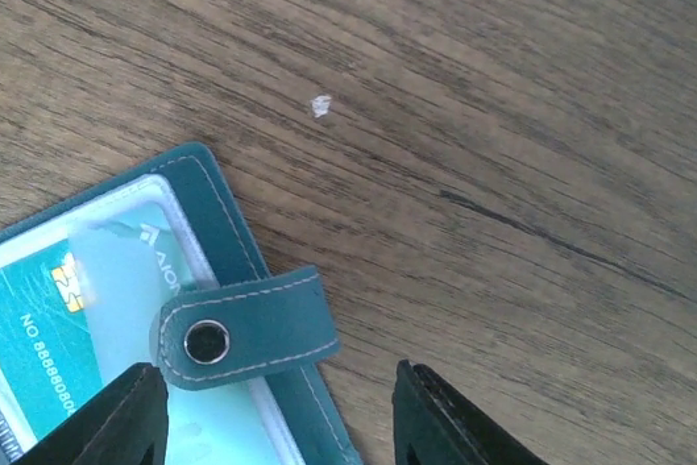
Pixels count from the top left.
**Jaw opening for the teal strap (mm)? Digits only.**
21

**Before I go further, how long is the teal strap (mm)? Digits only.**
40

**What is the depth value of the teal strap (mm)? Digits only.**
113

